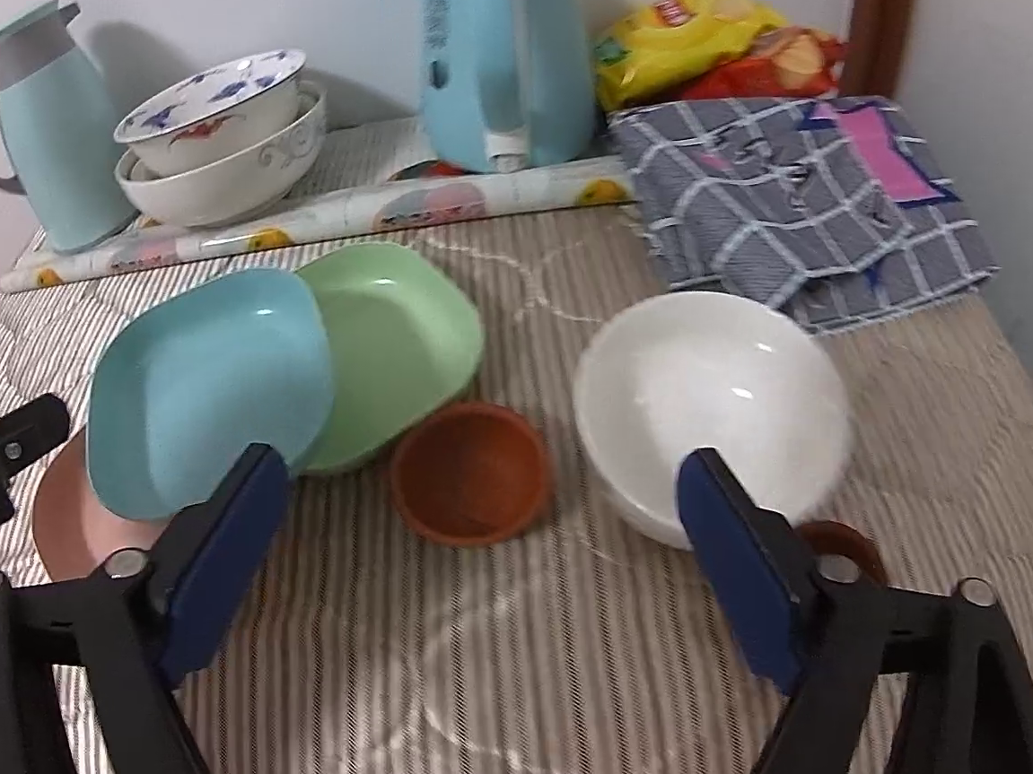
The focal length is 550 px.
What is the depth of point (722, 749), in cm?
15.6
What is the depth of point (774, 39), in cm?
37.3
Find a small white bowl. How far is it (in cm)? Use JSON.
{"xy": [683, 374], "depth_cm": 25.5}
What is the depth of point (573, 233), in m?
0.381
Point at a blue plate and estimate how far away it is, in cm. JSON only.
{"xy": [224, 366], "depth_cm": 27.9}
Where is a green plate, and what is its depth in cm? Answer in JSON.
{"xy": [404, 334], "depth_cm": 33.0}
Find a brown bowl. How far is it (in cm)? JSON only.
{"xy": [473, 471], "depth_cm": 25.5}
